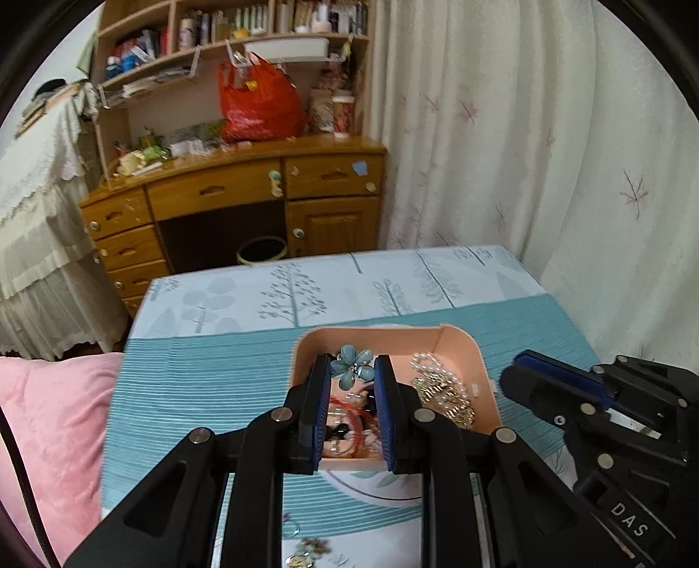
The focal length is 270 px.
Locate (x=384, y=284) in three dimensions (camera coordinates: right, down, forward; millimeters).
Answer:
(52, -17, 378)

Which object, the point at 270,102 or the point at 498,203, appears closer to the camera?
the point at 498,203

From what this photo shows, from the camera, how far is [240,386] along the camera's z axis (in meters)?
0.251

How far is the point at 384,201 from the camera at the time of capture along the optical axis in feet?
3.108

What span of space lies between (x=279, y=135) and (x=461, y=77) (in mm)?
683

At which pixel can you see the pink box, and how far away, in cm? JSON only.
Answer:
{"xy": [385, 334], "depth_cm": 26.3}

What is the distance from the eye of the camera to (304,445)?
0.069 metres

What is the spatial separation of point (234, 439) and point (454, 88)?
0.681 meters

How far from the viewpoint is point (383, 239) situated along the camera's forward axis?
1031 millimetres

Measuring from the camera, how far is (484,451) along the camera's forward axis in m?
0.064

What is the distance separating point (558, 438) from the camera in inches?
7.82

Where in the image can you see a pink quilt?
(48, 428)

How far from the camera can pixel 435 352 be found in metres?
0.286

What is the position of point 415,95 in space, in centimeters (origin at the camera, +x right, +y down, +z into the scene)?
(19.0, -56.7, 58.4)

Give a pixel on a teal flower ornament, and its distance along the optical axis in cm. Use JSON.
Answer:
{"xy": [350, 355], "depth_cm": 25.8}

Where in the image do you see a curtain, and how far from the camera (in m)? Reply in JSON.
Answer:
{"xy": [546, 153], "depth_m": 0.344}

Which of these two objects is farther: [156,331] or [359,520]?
[156,331]

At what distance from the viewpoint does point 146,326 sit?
0.974 ft

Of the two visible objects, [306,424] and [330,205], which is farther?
[330,205]

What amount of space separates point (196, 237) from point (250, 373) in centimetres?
113.2

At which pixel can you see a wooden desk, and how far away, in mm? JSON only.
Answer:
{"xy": [245, 192], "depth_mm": 797}

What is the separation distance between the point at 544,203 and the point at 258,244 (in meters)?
1.180
